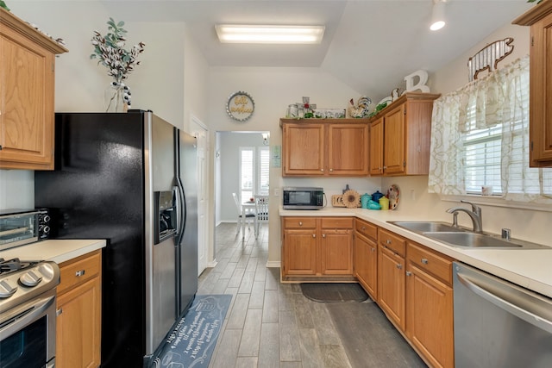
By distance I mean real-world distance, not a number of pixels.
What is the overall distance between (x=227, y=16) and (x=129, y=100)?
1323 millimetres

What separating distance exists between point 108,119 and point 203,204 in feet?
5.90

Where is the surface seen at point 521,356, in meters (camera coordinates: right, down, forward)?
(1.03, 0.73, 0.96)

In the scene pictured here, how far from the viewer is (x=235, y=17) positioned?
2361 mm

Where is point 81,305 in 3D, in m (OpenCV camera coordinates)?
(-1.14, 0.71, 1.33)

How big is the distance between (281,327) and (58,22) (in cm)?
315

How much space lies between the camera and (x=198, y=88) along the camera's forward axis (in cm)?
298

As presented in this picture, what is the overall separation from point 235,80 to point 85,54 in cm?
182

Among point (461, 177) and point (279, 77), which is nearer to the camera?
point (461, 177)

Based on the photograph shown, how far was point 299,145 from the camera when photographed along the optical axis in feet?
10.5

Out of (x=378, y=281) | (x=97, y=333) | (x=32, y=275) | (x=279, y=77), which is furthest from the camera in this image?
(x=279, y=77)

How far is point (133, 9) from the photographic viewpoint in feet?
7.55

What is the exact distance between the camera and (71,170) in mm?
1553

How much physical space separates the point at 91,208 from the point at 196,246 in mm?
1106

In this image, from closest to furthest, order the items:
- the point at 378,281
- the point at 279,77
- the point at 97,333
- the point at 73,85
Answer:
the point at 97,333 < the point at 73,85 < the point at 378,281 < the point at 279,77

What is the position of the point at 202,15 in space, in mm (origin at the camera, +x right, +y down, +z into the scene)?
(-758, -1737, 2340)

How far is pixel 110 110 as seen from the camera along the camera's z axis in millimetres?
2225

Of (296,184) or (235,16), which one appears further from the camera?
(296,184)

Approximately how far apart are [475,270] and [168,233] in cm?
198

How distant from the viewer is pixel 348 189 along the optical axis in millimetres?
3482

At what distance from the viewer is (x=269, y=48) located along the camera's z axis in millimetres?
2910

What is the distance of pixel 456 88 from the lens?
213cm
